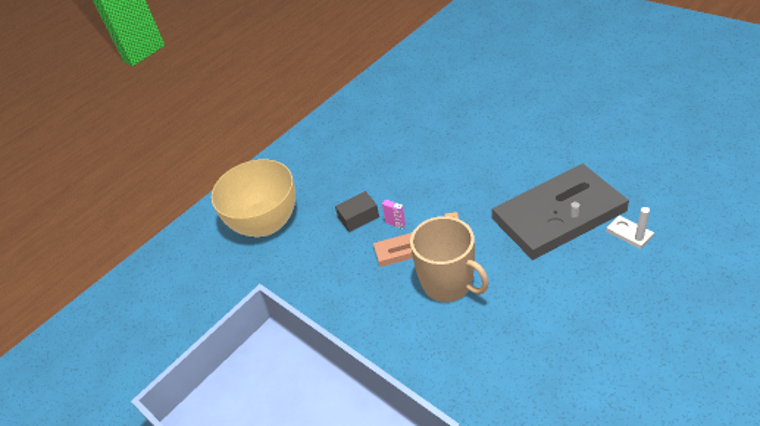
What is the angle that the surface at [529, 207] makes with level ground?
0 degrees

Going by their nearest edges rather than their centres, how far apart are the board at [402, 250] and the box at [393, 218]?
0.028 meters

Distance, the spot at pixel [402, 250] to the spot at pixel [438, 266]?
0.157 meters

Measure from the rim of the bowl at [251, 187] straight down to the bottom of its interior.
0.083 meters

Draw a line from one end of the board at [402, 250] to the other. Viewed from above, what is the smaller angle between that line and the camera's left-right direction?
14 degrees

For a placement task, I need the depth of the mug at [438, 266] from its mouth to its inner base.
0.108 meters

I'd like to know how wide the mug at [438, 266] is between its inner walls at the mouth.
0.089 meters

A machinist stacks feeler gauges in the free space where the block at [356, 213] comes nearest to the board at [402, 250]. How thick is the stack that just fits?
0.063 meters

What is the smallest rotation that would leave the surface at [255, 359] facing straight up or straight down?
0 degrees

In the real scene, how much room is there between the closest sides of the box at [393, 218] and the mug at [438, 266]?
0.100 meters

